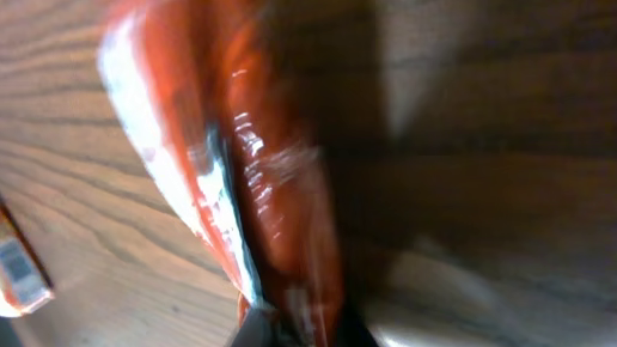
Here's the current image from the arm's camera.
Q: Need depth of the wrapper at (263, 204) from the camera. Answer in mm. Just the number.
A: 80
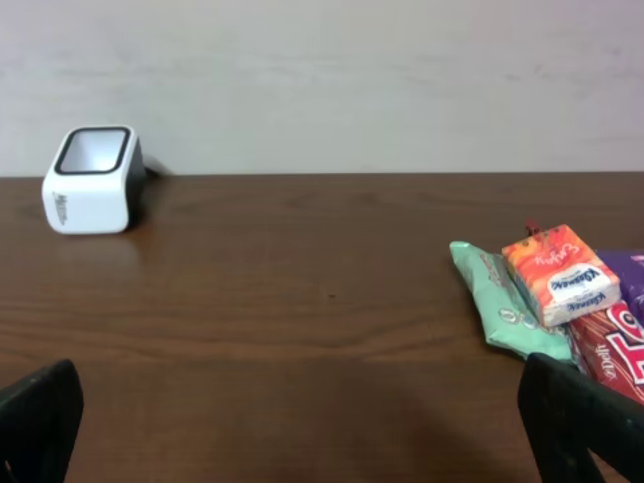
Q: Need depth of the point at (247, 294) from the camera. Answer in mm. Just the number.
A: 389
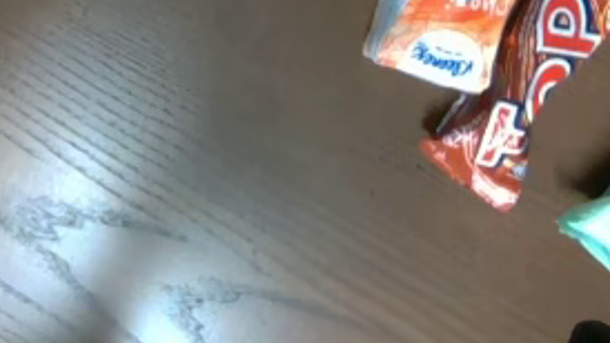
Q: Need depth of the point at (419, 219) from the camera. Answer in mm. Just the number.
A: 384
